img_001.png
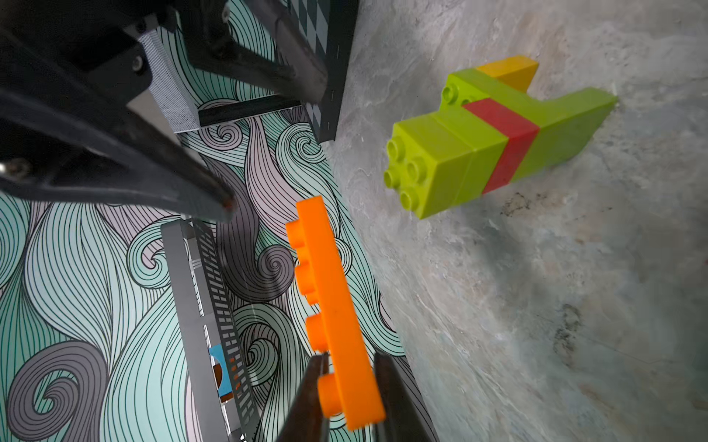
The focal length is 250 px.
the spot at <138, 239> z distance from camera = 58.5 centimetres.
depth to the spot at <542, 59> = 14.9 centimetres.
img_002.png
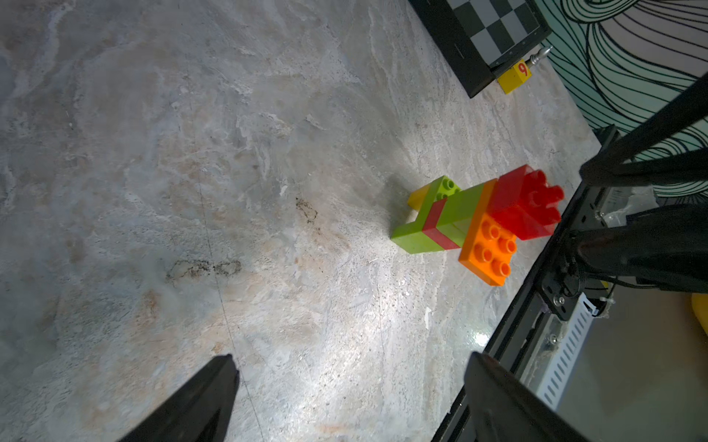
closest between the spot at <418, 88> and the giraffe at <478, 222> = The giraffe at <478, 222>.
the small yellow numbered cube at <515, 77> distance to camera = 36.9 centimetres.
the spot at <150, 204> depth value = 20.6 centimetres.
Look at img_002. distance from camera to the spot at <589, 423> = 34.4 centimetres.
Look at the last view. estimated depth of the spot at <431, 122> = 32.9 centimetres.
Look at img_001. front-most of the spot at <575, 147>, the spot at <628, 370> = The spot at <575, 147>.
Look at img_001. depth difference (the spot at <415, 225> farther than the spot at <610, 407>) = 17.6 centimetres.
